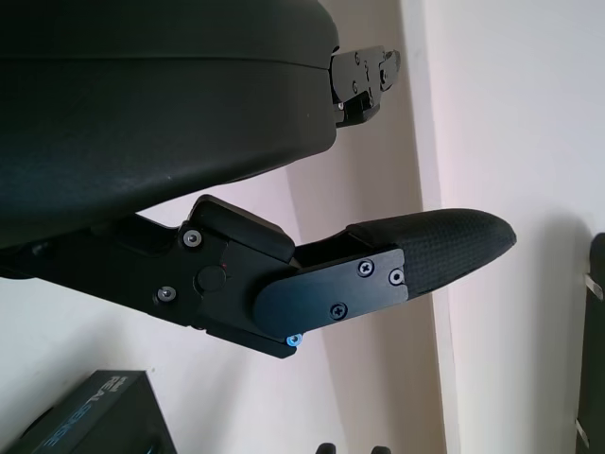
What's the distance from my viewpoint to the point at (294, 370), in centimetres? 48.1 centimetres
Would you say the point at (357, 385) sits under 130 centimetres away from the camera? yes
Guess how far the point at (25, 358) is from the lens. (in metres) 0.176 metres
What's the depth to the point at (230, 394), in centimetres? 33.9 centimetres
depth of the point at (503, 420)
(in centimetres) 62.6 centimetres
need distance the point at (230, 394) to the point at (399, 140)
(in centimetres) 35.2 centimetres
